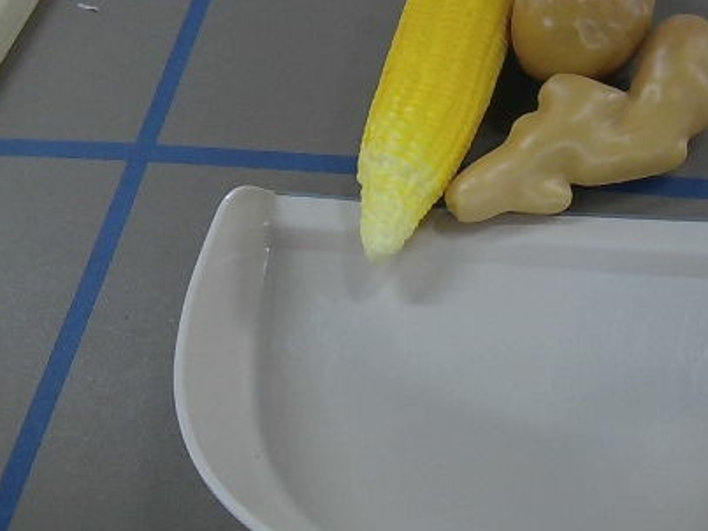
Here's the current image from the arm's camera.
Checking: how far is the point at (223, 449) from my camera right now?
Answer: approximately 274 millimeters
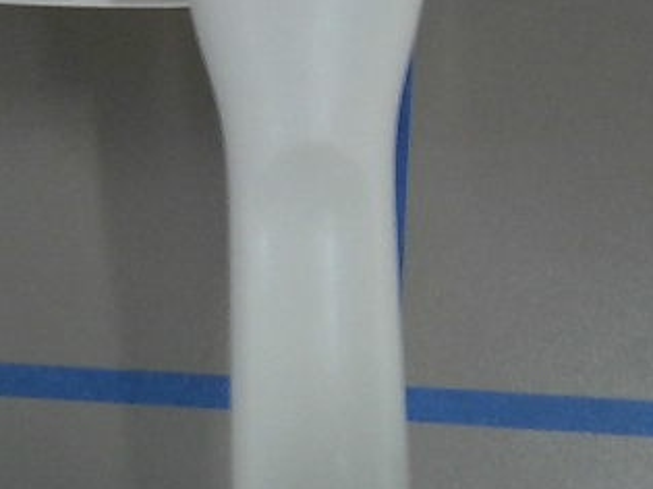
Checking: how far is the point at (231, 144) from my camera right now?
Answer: approximately 132 millimeters
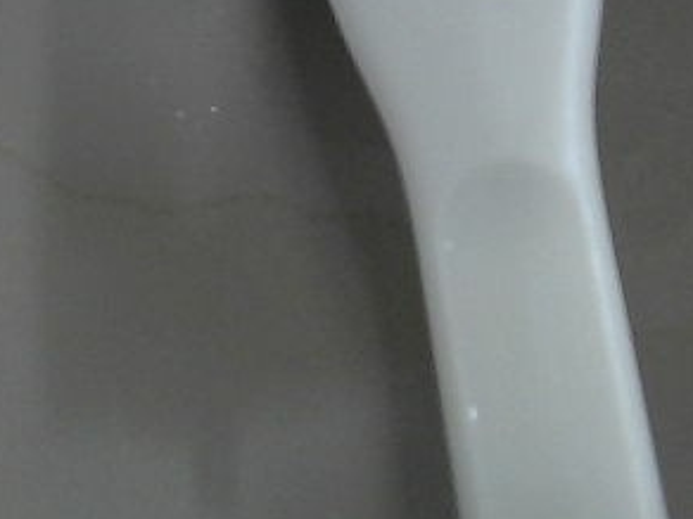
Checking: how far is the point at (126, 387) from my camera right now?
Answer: approximately 202 millimeters
